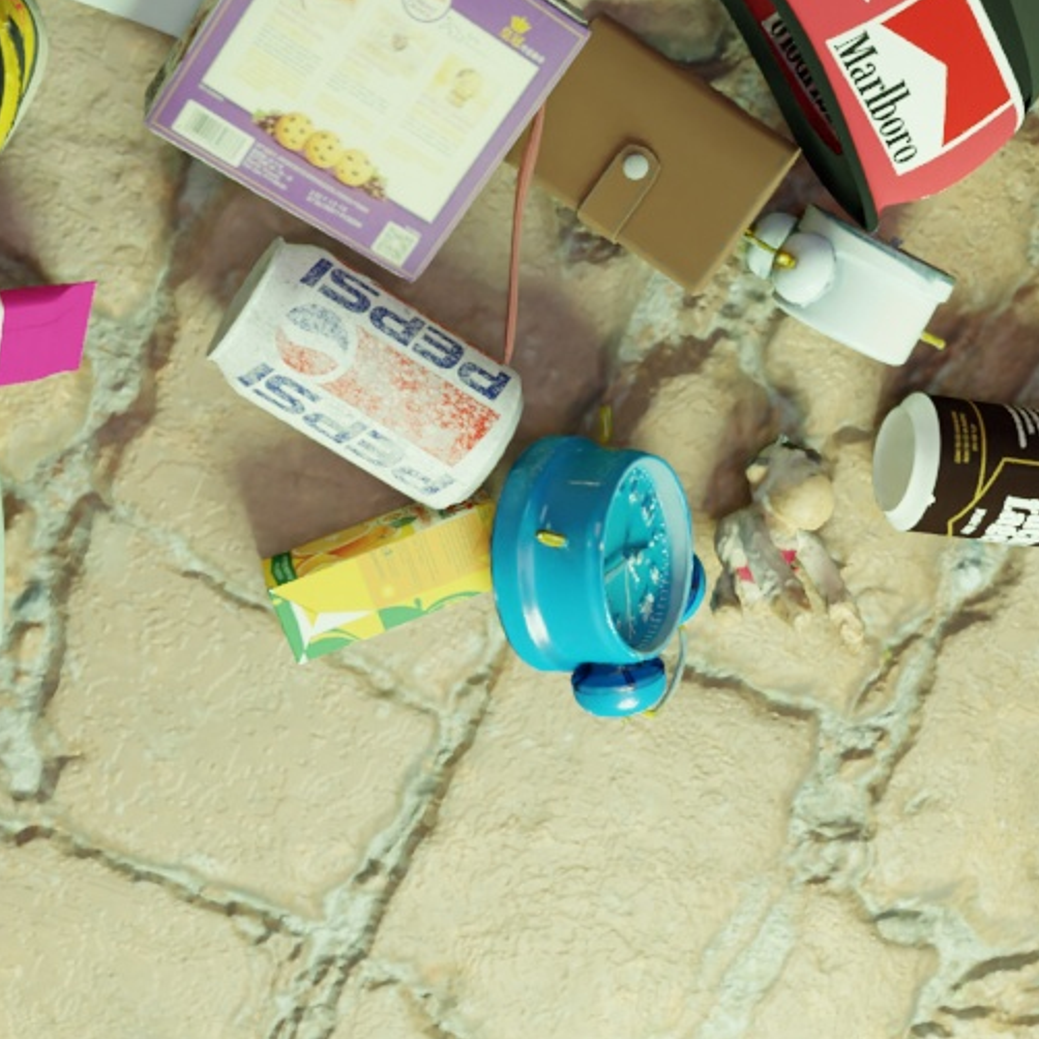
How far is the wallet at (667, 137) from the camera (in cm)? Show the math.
Opposite edges: (552, 90), (749, 223)
True size ≈ 11.4 cm
Apparent size = √((749 - 552)² + (223 - 90)²) = 238 px
Focal length ≈ 1900 px
Distance from the camera = focal length × true size / apparent size = 1900 × 11.4 / 238 = 91.0 cm
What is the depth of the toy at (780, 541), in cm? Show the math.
Opposite edges: (802, 444), (844, 639)
True size ≈ 10.3 cm
Apparent size = √((844 - 802)² + (639 - 444)²) = 199 px
Distance from the camera = focal length × true size / apparent size = 1900 × 10.3 / 199 = 98.3 cm
